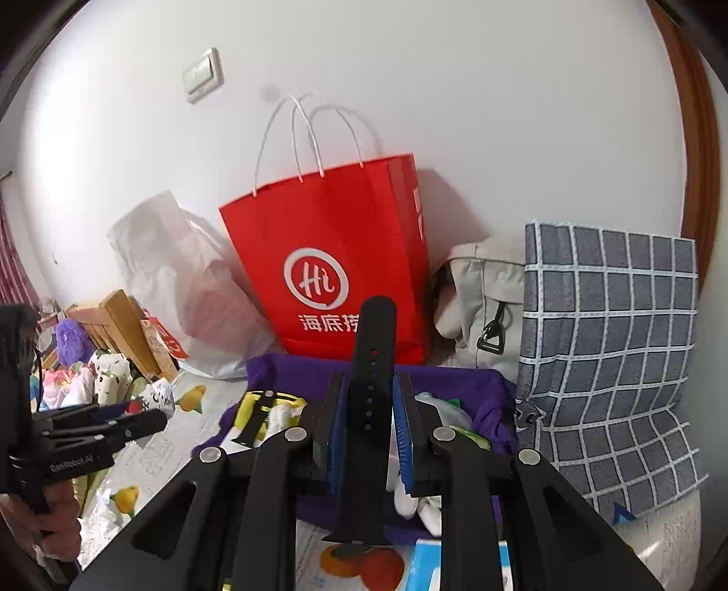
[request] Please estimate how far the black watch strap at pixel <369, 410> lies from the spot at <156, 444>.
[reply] 46.9 centimeters.
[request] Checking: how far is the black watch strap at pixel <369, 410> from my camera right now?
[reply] 11.0 centimeters.
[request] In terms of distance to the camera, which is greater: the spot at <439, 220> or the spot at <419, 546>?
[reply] The spot at <439, 220>.
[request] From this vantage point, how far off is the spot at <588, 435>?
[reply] 21.5 centimeters.
